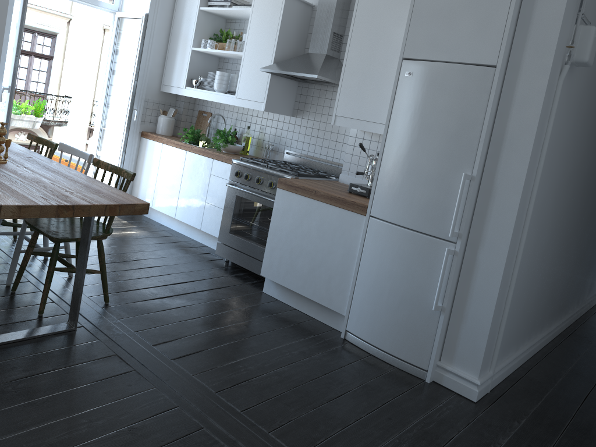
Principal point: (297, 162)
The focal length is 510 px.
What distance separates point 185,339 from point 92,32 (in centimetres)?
1214

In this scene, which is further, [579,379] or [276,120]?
[276,120]

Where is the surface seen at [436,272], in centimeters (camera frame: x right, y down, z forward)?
(79, 62, 291)

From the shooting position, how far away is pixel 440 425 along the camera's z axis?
2491mm

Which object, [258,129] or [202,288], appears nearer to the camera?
[202,288]

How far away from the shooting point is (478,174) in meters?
2.82

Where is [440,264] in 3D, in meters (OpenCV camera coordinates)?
(0.81, 0.58, 2.90)

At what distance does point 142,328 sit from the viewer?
289cm

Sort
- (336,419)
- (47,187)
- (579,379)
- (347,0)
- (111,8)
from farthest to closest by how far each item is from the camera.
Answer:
(111,8)
(347,0)
(579,379)
(47,187)
(336,419)

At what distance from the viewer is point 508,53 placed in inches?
110

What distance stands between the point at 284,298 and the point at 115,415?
5.75 ft

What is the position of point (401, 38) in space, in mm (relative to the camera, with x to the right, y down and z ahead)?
(708, -851, 3512)

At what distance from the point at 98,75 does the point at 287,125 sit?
34.2 feet

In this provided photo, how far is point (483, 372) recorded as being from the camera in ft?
9.39

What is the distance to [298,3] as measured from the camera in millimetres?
4553

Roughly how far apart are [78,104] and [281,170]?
10.7 meters

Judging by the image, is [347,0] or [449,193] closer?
[449,193]

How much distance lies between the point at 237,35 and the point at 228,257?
2358mm

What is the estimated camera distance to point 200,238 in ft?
15.9

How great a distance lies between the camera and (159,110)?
5.56 metres

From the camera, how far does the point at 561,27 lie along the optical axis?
2650 mm

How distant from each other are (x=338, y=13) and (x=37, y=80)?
10.7 m

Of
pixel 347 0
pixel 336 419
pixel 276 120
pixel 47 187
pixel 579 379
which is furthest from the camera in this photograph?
pixel 276 120
